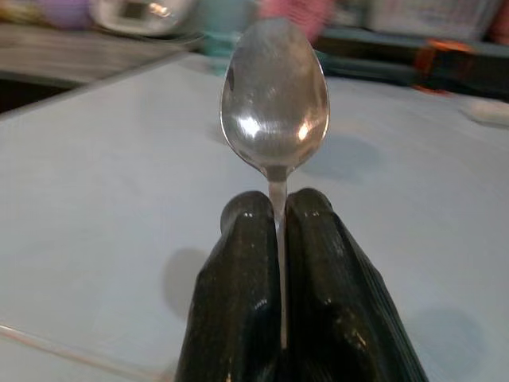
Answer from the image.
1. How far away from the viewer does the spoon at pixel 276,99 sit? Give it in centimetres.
12 cm.
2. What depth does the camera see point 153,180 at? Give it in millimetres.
267 mm.
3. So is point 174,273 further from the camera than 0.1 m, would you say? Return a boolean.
True
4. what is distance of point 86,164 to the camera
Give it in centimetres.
28 cm.
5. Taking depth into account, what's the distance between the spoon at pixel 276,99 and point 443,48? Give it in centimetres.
61 cm.
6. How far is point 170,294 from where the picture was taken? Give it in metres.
0.17 m.
